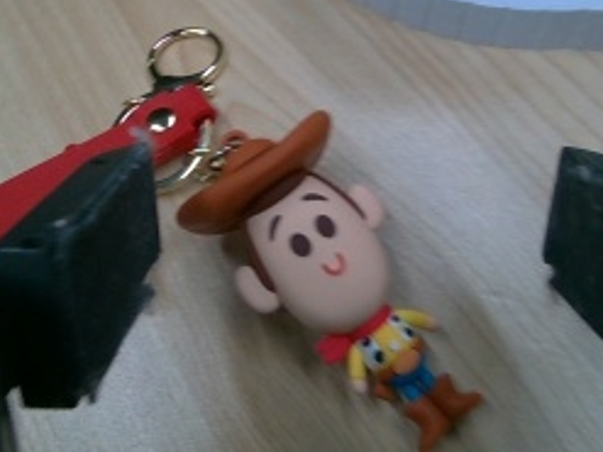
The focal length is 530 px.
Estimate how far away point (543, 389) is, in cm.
11.1
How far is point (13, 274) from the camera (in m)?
0.063
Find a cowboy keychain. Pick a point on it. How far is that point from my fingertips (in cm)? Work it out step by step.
Where the fingertips would meet: at (348, 199), depth ≈ 11.2 cm
Cowboy keychain: at (316, 274), depth ≈ 10.2 cm
Forward = object depth - fingertip depth = 10.2 - 11.2 = -1.0 cm
Right of the fingertips ≈ -0.7 cm
Down from the fingertips ≈ 1.4 cm
Total distance = sqrt(forward^2 + right^2 + down^2) = sqrt((-1.0)^2 + (-0.7)^2 + 1.4^2) = 1.9 cm
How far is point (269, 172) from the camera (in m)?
0.107
